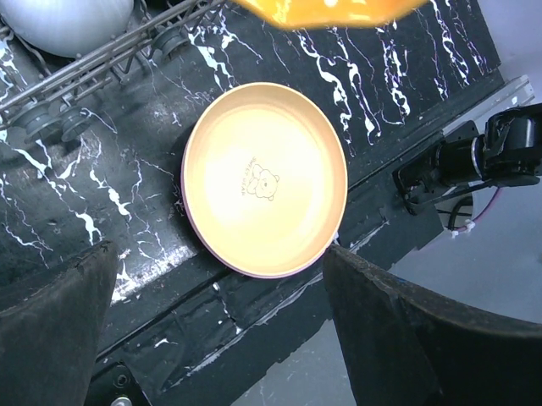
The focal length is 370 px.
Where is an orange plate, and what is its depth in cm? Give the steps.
Position in the image: (264, 182)
Edge pixels: (264, 83), (264, 277)
Apparent size = 277 - 83 = 194 px
Actual size: about 19.8 cm
Depth = focal length * actual size / apparent size = 370 * 19.8 / 194 = 37.8 cm
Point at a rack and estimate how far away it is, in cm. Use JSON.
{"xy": [157, 34], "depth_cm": 28.4}
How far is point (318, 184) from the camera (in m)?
0.426
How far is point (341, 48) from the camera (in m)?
0.480
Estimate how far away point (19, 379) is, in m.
0.080
